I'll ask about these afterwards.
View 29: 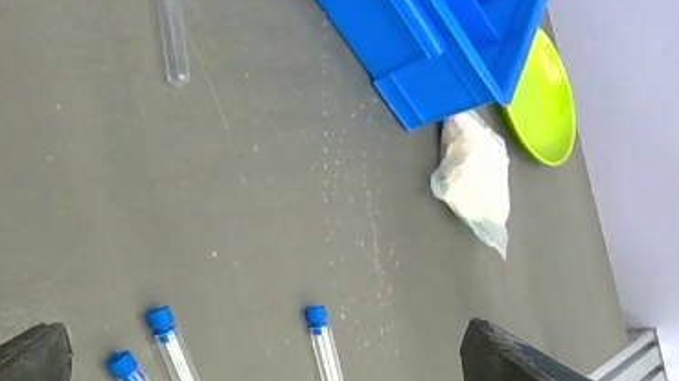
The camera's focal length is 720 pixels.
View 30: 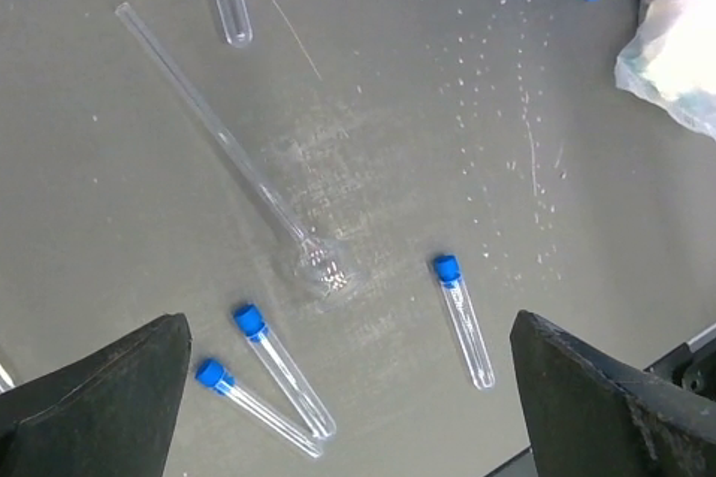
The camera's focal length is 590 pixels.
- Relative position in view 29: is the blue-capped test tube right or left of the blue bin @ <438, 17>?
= left
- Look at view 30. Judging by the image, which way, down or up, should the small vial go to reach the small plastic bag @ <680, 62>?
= up
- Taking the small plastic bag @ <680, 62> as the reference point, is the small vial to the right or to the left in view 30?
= left
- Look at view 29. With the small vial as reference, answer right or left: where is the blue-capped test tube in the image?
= left
